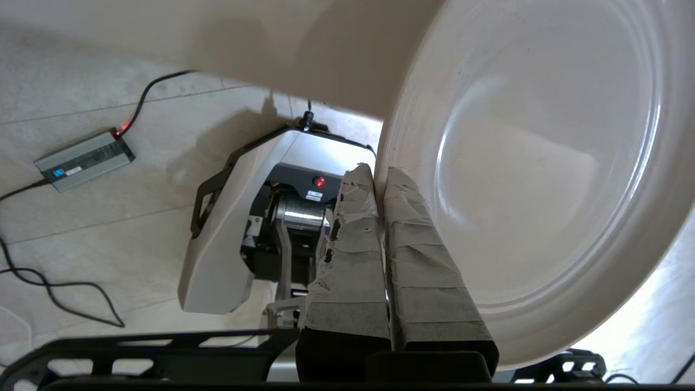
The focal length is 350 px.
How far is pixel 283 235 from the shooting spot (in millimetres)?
962

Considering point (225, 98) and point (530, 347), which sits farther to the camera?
point (225, 98)

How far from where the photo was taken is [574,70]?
15.9cm

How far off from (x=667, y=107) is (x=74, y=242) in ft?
4.475

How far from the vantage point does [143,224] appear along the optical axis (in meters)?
1.111

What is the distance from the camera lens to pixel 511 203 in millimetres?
177

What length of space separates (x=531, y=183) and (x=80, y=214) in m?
1.251

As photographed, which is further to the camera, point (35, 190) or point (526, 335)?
point (35, 190)

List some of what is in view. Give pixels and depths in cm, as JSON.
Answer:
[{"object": "small round cream-beige plate", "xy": [543, 163], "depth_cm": 17.5}]

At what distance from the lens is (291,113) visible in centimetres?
109.6

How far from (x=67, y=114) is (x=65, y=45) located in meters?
0.179

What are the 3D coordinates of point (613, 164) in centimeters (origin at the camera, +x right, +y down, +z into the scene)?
(14.0, -1.9, 18.5)

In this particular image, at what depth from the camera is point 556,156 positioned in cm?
17.5

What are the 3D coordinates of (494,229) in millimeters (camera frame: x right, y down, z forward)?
(74, 15, 180)

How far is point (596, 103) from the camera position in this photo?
170 mm

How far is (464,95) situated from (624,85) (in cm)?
8.8

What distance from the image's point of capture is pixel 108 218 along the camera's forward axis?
3.524 feet
